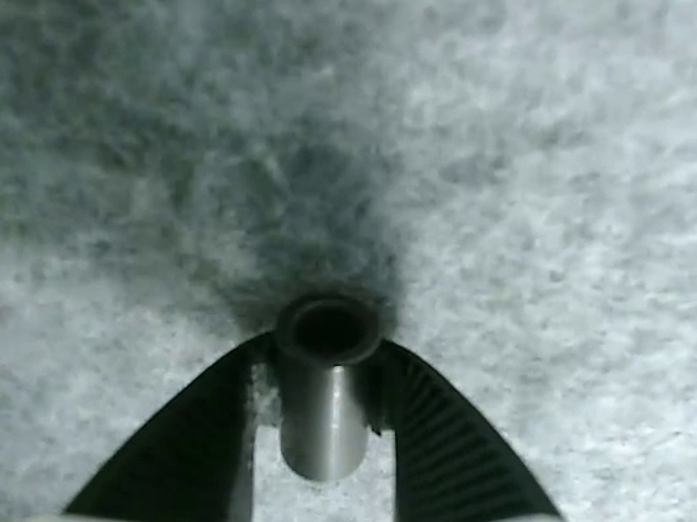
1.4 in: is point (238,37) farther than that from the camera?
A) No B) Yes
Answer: B
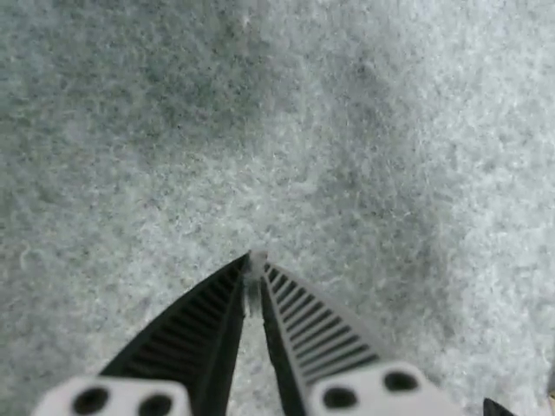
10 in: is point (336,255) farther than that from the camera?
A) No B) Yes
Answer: A
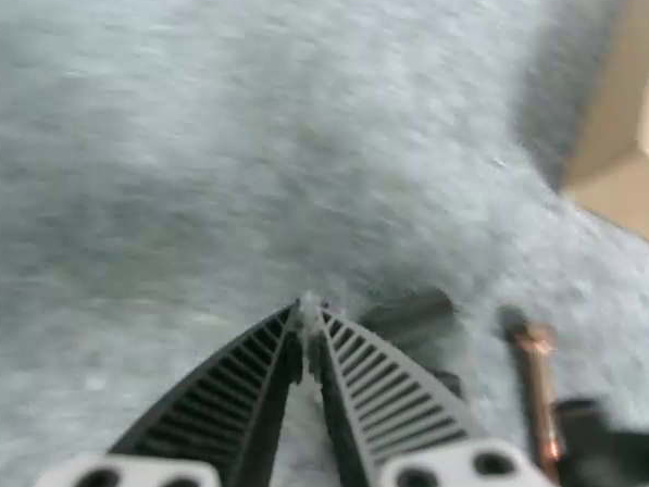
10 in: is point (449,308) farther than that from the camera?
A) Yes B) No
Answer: B
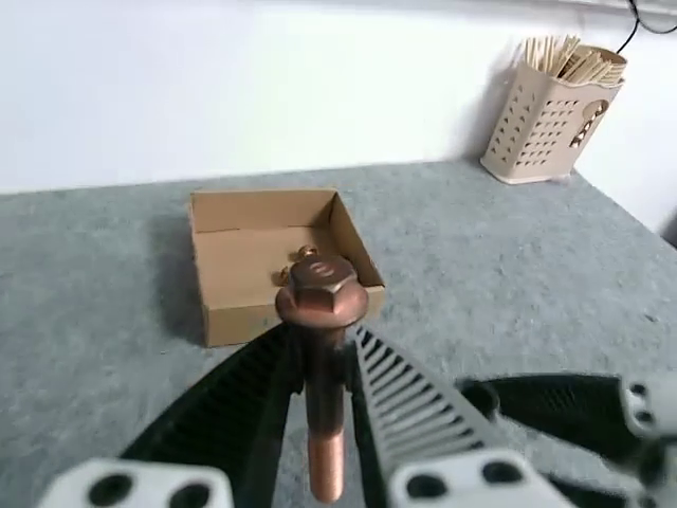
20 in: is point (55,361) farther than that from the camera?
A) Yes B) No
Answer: B
